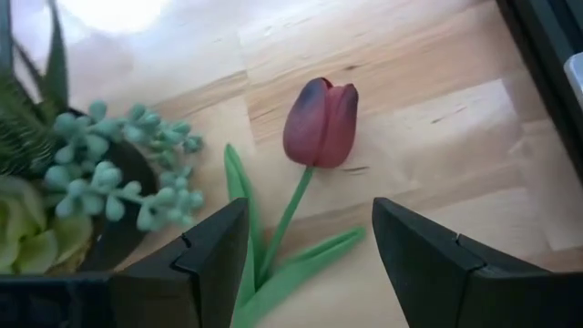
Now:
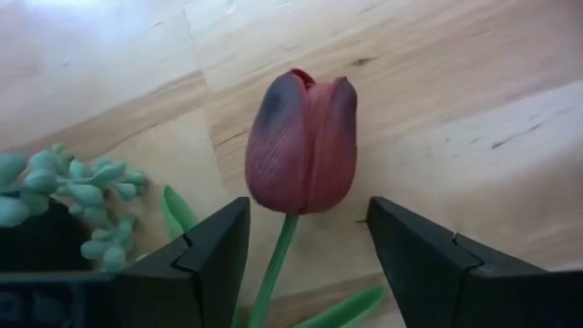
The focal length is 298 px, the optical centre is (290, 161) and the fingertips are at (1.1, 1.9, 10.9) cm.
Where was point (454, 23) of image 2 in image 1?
[410, 45]
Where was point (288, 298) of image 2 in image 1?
[300, 220]
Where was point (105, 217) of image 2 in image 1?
[172, 163]
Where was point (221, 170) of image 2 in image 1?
[255, 136]
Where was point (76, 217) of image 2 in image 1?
[148, 163]
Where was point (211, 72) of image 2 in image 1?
[253, 71]
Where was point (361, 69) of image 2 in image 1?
[351, 72]
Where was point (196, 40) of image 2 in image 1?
[243, 51]
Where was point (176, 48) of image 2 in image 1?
[229, 56]
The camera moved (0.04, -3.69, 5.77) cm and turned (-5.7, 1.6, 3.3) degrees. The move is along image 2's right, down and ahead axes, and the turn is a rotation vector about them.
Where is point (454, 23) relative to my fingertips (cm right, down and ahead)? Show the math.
Same point in image 1: (410, 45)
Lens distortion: small
Corrected for the turn = (410, 45) rotated by (5.7, -1.6, -3.3) degrees = (398, 4)
Disparity in x = 398 − 454 = -56 px
Pixels from centre = 398 − 290 = 108 px
Depth = (focal length × move right − pixels from centre × move ahead) / disparity = (298 × 0.04 − 108 × 5.77) / (-56) = (11.92 − 623.16) / (-56) = -611.24 / (-56) = 10.9 cm
Right of the camera = (x − centre x) × depth / focal length = (454 − 290) × 10.9 / 298 = 6.0 cm
Down from the camera = (y − centre y) × depth / focal length = (23 − 161) × 10.9 / 298 = -5.0 cm
Offset = (right, down, depth) − fingertips = (6.0, -5.0, 10.9) − (1.1, 1.9, 10.9) = (4.9, -6.9, 0.0) cm
Between the fingers? no
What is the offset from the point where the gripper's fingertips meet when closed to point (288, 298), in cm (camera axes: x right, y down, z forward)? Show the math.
Same point in image 1: (300, 220)
Lens distortion: small
Corrected for the turn = (300, 220) rotated by (5.7, -1.6, -3.3) degrees = (294, 189)
Disparity in y = 189 − 298 = -109 px
Pixels from centre = 189 − 161 = 28 px
Depth = (focal length × move down − pixels from centre × move ahead) / disparity = (298 × (-3.69) − 28 × 5.77) / (-109) = (-1099.62 − 161.56) / (-109) = -1261.18 / (-109) = 11.6 cm
Right of the camera = (x − centre x) × depth / focal length = (288 − 290) × 11.6 / 298 = -0.1 cm
Down from the camera = (y − centre y) × depth / focal length = (298 − 161) × 11.6 / 298 = 5.3 cm
Offset = (right, down, depth) − fingertips = (-0.1, 5.3, 11.6) − (1.1, 1.9, 10.9) = (-1.2, 3.4, 0.7) cm
Between the fingers? no
